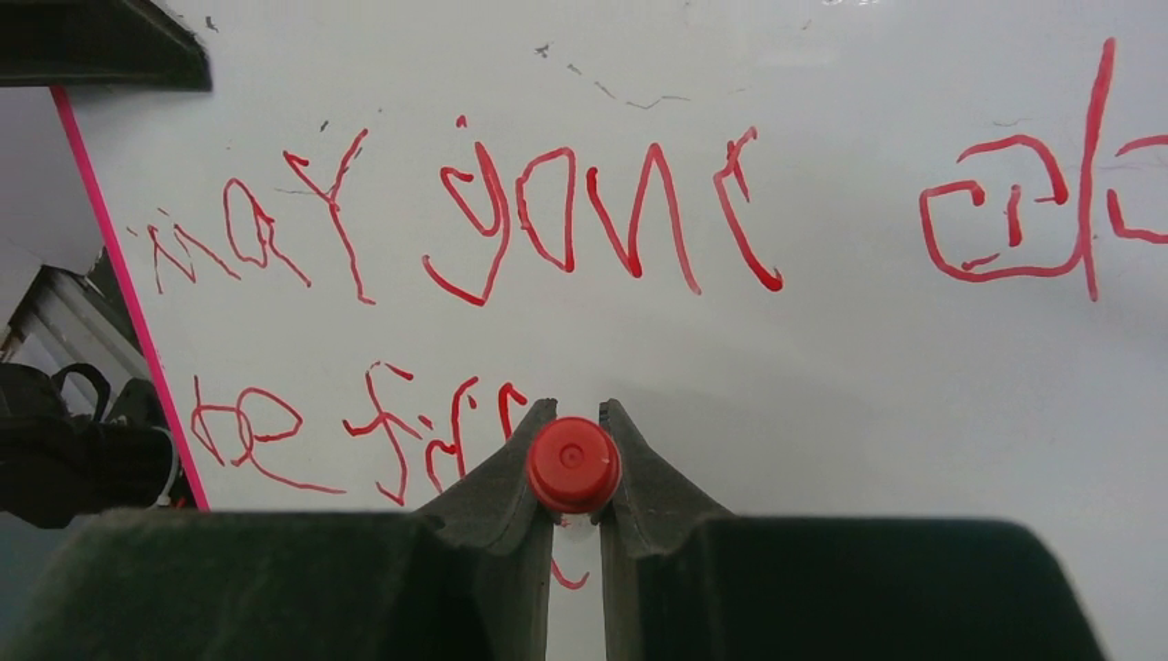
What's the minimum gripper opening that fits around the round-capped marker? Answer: approximately 1.6 cm
